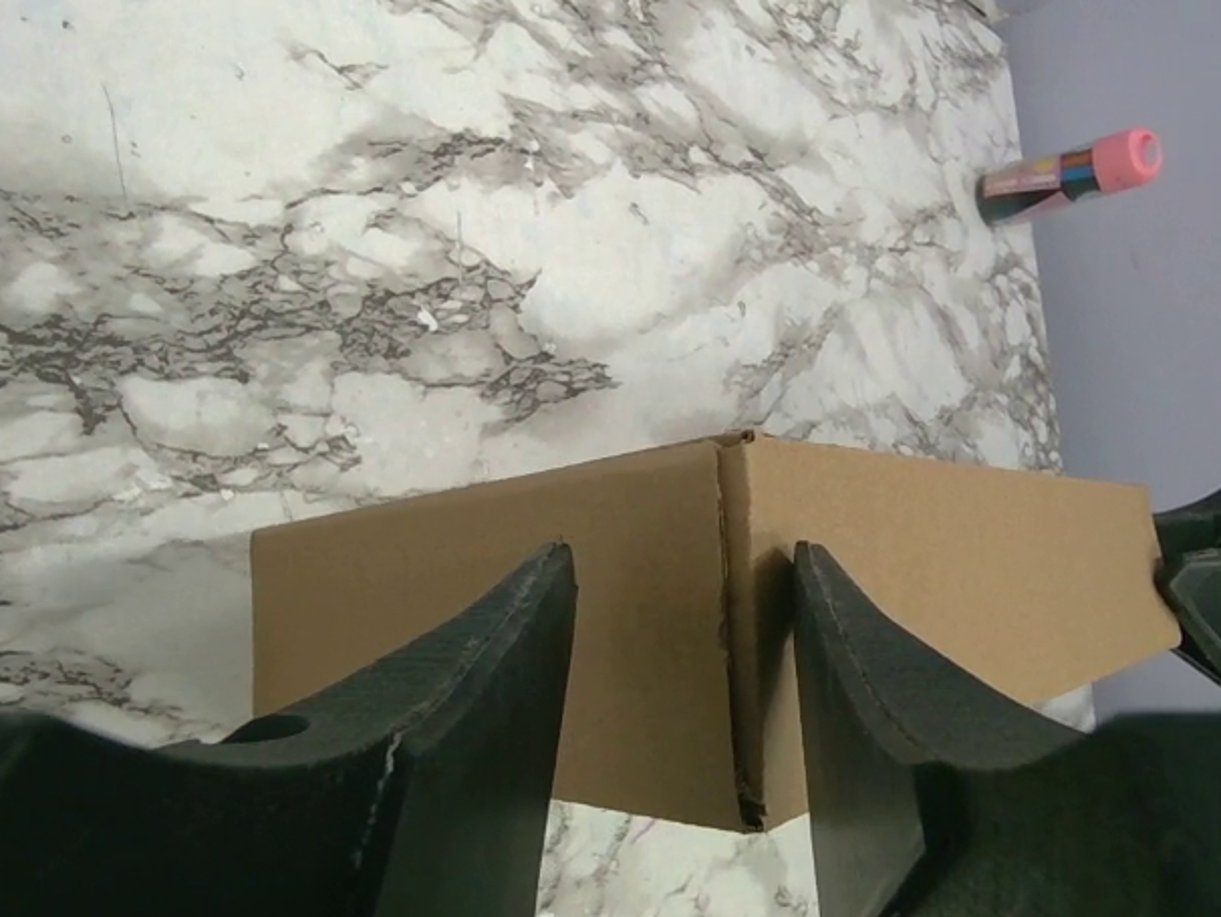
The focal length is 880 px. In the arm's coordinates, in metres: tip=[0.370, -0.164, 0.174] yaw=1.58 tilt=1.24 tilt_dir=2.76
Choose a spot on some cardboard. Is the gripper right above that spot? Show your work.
Cardboard: pixel (998, 557)
Where the gripper would land: (677, 562)
Offset right in the picture: about 0.105 m
Offset up in the picture: about 0.006 m
Picture right, in the arm's axes = (cos(yaw), sin(yaw)) = (cos(1.58), sin(1.58)) = (-0.009, 1.000)
Picture up, in the arm's axes = (-sin(yaw), cos(yaw)) = (-1.000, -0.009)
Move = offset right * picture right + offset up * picture up = 0.105 * (-0.009, 1.000) + 0.006 * (-1.000, -0.009) = (-0.007, 0.105) m
Goal = tip + move = (0.370, -0.164) + (-0.007, 0.105) = (0.363, -0.059) m
Length of the move = sqrt((-0.007)^2 + 0.105^2) = 0.105 m
Lined up (within 0.02 m)? 0.105 >= 0.02, so no
